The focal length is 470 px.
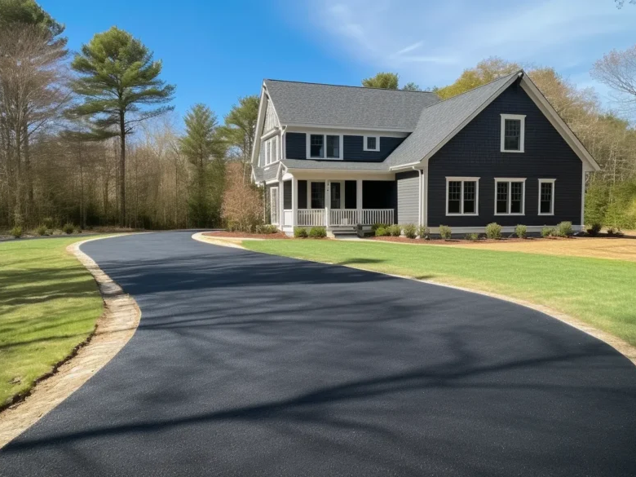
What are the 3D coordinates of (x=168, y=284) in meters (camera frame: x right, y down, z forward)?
(-2.79, 0.85, 8.57)

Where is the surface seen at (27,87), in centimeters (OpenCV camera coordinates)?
(-1659, -861, 2582)

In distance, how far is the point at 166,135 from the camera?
39934 millimetres

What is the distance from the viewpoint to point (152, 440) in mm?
2782

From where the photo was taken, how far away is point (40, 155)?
89.9 ft

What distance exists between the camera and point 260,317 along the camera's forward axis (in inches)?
237

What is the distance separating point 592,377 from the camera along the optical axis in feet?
13.5

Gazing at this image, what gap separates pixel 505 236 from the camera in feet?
72.2

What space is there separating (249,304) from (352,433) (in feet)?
13.3

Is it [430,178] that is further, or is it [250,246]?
[430,178]

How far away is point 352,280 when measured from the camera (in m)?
9.17

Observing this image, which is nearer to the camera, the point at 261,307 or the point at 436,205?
the point at 261,307

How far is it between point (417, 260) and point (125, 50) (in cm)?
3007

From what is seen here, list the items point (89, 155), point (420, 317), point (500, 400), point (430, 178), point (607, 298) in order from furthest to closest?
1. point (89, 155)
2. point (430, 178)
3. point (607, 298)
4. point (420, 317)
5. point (500, 400)

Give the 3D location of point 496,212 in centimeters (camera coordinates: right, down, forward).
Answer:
(818, -121, 2227)

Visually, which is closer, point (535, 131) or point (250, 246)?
point (250, 246)

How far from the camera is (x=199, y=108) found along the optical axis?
38264 millimetres

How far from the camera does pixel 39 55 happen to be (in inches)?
1030

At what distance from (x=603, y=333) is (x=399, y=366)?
2.86 metres

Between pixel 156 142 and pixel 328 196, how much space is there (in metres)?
23.8

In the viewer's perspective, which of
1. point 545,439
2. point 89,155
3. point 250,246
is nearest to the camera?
point 545,439

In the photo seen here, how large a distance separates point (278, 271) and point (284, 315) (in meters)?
4.04

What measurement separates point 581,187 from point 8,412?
2540 centimetres
